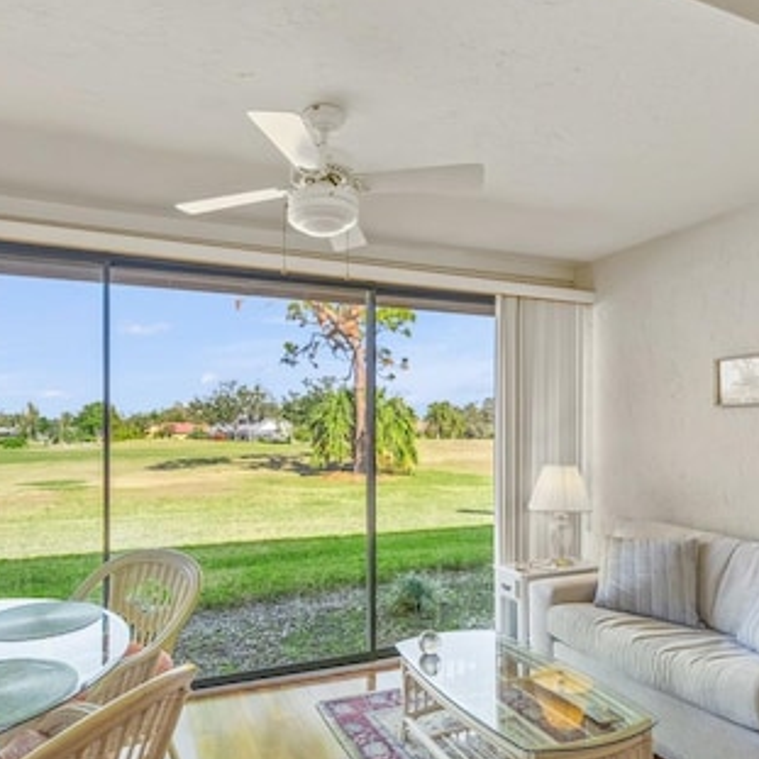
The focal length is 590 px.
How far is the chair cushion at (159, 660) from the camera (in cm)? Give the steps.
Edges: (125, 653), (172, 667)
Real size ≈ 16.8 cm
Size in the image = √((172 - 125)² + (667 - 653)²) = 49 px
Depth = focal length · real size / size in the image = 590 · 16.8 / 49 = 202.3 cm
